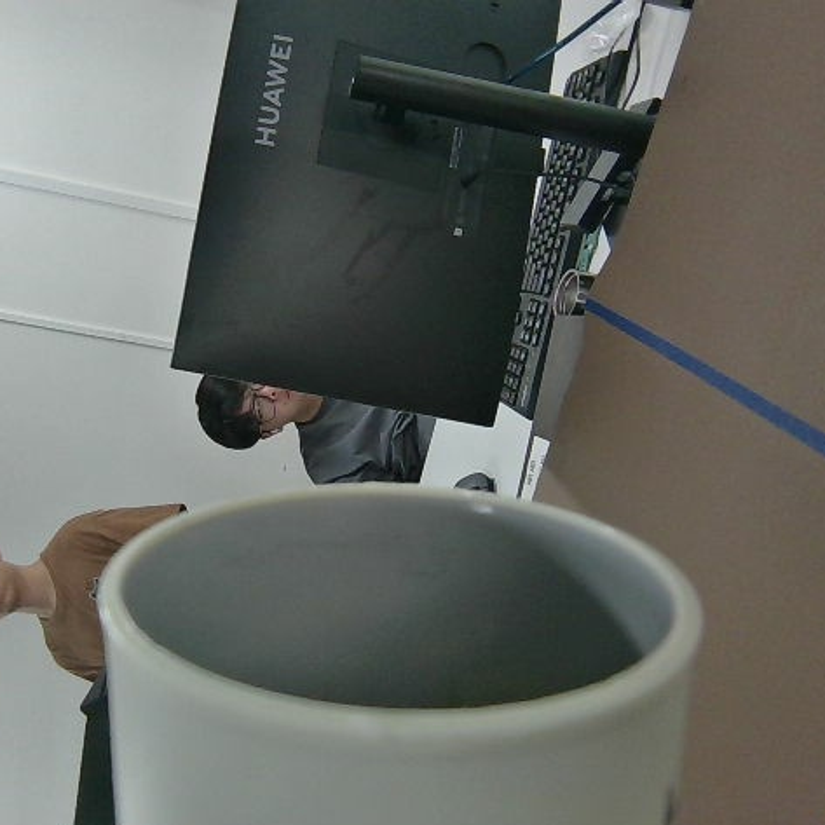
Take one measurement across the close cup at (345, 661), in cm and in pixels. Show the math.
True size: about 7.6 cm
Endpoints: (107, 661), (693, 661)
Size in pixels = 693 - 107 = 586 px
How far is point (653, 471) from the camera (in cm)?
55.8
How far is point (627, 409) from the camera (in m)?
0.605
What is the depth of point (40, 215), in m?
2.478
